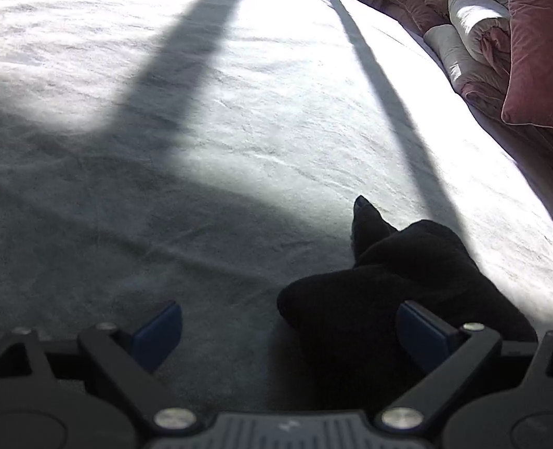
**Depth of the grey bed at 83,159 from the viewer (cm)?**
20.7 cm.

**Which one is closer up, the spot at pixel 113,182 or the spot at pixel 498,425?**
The spot at pixel 498,425.

